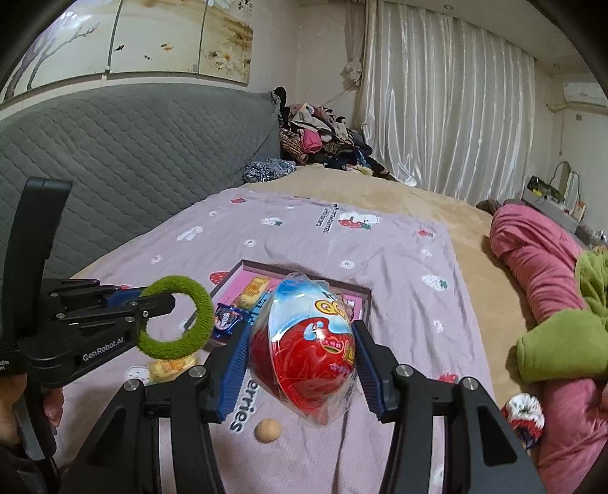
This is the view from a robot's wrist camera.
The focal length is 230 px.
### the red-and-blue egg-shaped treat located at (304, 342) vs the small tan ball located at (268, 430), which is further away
the small tan ball

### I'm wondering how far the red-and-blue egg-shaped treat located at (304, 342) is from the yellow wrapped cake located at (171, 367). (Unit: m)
0.324m

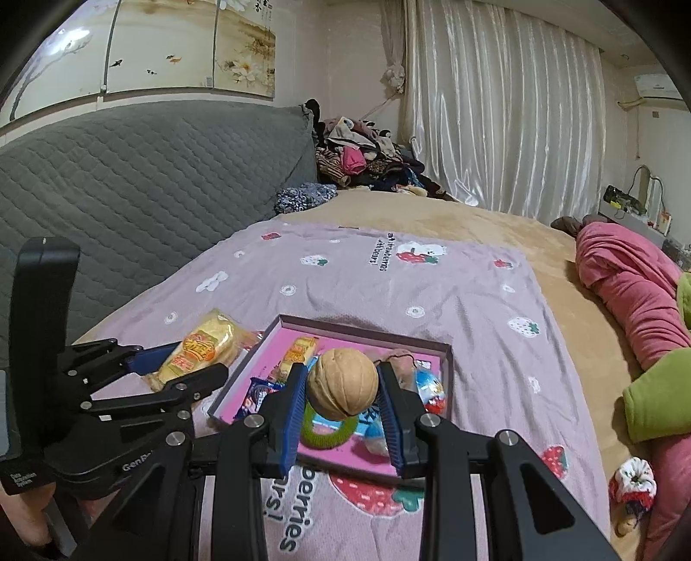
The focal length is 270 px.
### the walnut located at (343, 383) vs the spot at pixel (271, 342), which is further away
the spot at pixel (271, 342)

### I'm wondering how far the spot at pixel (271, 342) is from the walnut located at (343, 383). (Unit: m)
0.372m

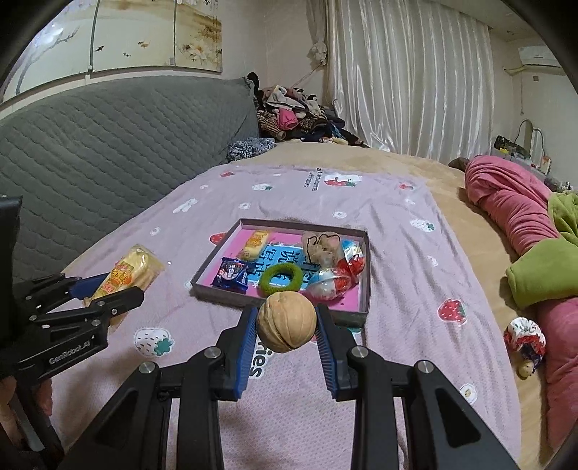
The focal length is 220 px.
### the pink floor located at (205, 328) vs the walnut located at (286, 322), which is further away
the pink floor

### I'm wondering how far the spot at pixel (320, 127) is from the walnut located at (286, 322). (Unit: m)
1.974m

